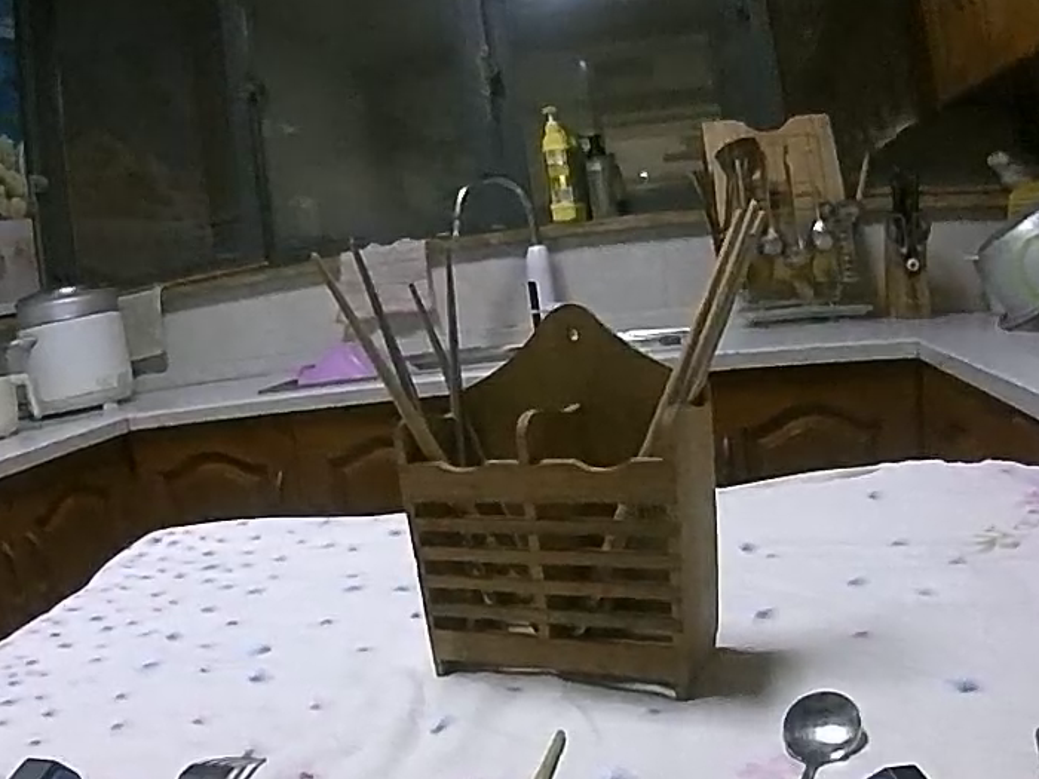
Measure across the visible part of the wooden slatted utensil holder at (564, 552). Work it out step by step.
Real size ≈ 18.9 cm
Edges: (552, 314), (562, 674)
Size in the image = √((562 − 552)² + (674 − 314)²) = 360 px
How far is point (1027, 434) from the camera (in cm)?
82.0
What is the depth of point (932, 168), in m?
1.794
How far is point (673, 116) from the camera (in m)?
1.952
